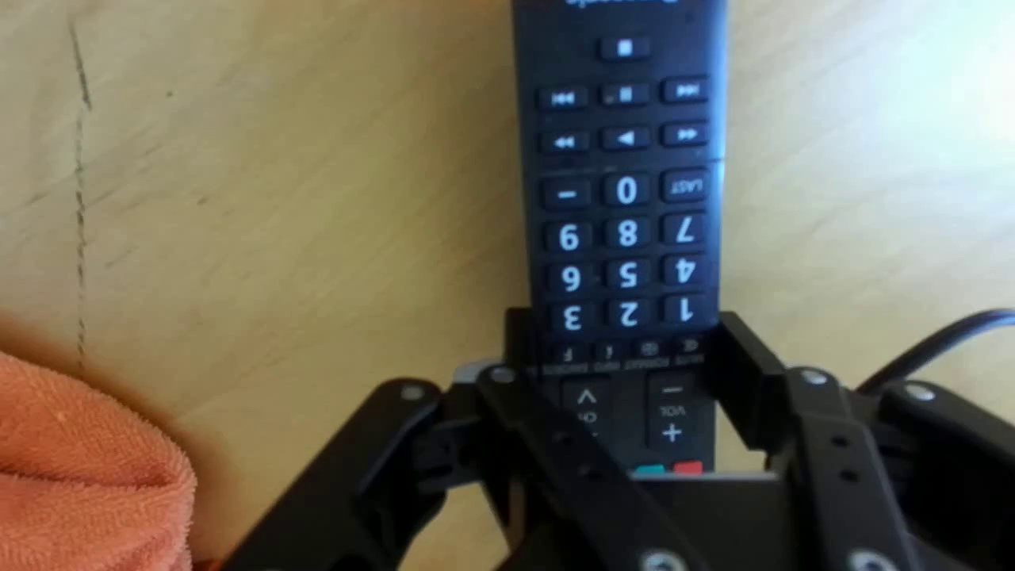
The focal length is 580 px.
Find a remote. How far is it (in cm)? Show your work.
Pixel: (618, 58)
Edge pixels: (526, 236), (719, 236)
Size in the image = 719 − 526 = 193 px
True size ≈ 4.6 cm
Distance = focal length × true size ÷ size in the image = 580 × 4.6 ÷ 193 = 13.8 cm
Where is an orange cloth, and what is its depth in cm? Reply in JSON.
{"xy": [97, 474], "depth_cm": 18.2}
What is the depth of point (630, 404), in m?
0.153
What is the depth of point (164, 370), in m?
0.190
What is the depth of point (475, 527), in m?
0.211
